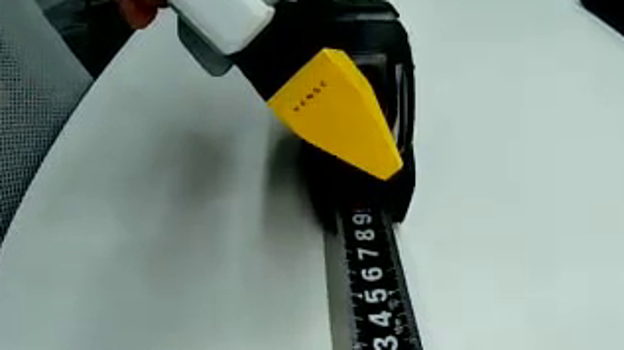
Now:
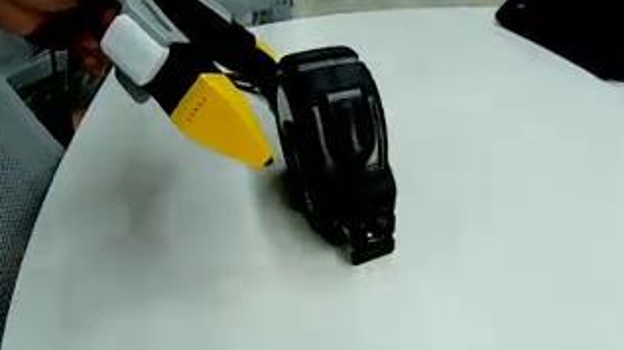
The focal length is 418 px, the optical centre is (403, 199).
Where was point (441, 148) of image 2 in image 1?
[496, 134]
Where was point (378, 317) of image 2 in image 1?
hidden
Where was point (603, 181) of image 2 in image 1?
out of view
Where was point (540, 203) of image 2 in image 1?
[594, 220]
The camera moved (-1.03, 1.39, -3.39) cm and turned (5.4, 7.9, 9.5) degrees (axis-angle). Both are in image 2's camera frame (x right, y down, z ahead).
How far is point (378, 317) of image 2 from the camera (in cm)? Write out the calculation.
In image 1: hidden, so can't triangulate
Depth by eye ≈ 18.5 cm
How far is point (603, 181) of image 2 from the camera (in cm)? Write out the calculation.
In image 1: out of view, so can't triangulate
Depth by eye ≈ 27.6 cm
